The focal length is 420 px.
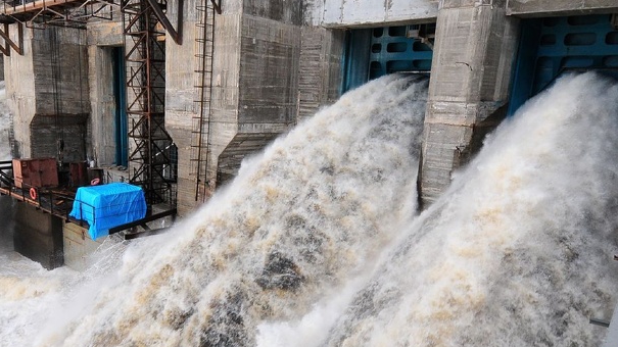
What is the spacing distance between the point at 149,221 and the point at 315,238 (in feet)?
20.8

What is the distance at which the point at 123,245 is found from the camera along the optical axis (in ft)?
39.5

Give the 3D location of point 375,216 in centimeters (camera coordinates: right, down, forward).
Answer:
(144, 95, 993)

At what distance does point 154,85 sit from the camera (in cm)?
1493

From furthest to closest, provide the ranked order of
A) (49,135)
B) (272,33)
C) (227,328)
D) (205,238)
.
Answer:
(49,135)
(272,33)
(205,238)
(227,328)

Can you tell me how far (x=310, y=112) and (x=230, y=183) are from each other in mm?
3472

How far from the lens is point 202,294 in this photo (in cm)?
833

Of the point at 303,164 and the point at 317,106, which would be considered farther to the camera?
the point at 317,106

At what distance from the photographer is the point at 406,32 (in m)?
13.5

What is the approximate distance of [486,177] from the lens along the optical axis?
849 cm

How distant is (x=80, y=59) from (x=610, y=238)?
18128mm

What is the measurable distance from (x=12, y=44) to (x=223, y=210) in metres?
12.6

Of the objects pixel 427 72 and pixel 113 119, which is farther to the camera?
pixel 113 119

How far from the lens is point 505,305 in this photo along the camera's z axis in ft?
19.5

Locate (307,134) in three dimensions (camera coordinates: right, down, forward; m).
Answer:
(-0.09, -1.12, 11.84)

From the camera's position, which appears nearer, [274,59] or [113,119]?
[274,59]

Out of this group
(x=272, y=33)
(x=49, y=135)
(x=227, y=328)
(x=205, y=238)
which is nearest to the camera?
(x=227, y=328)

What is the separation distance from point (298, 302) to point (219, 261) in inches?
75.3

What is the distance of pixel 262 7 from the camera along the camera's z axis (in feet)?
39.4

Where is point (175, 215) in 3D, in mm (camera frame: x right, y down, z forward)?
(-4480, 1386, 13676)

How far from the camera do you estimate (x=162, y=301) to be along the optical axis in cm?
833

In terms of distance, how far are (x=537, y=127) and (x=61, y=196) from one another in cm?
1396

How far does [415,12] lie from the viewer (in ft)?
38.1
